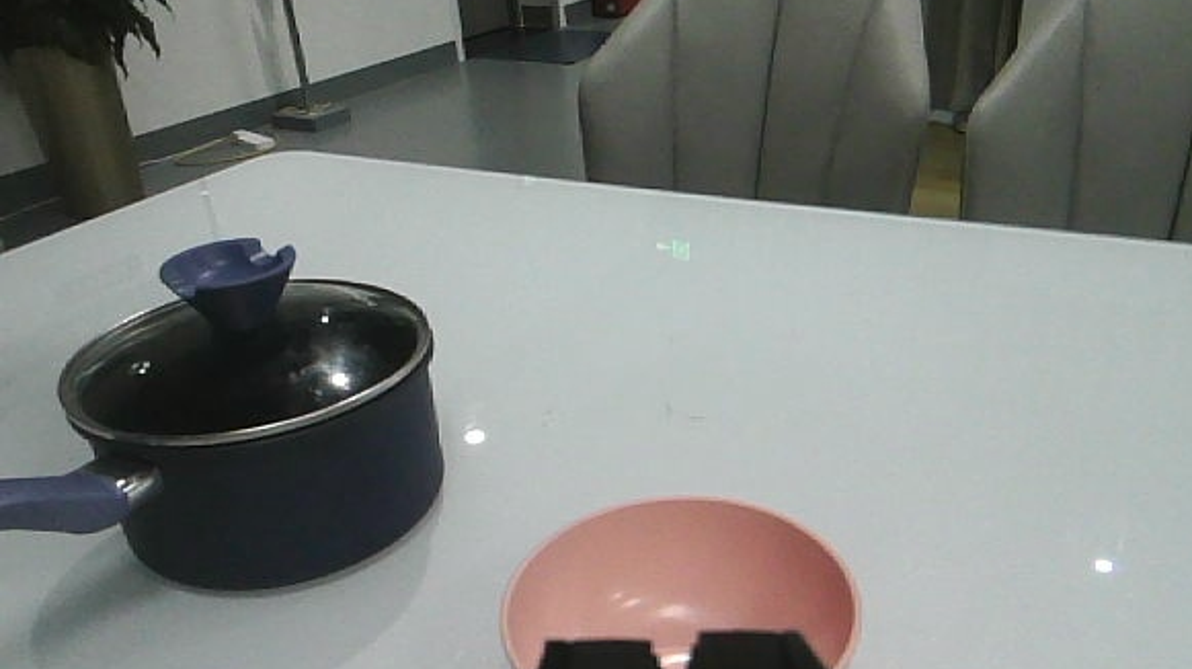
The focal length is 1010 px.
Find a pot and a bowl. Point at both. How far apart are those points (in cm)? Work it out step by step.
Pot: at (257, 419), depth ≈ 44.3 cm
Bowl: at (663, 571), depth ≈ 43.9 cm
Offset in the image plane ≈ 18.9 cm
Depth offset = 44.3 − 43.9 = 0.4 cm
Total distance = √(offset in the image plane² + depth offset²) = √(18.9² + 0.4²) = 18.9 cm
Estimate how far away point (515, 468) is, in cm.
56.5
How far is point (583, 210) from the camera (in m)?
0.950
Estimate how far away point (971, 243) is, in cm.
83.9
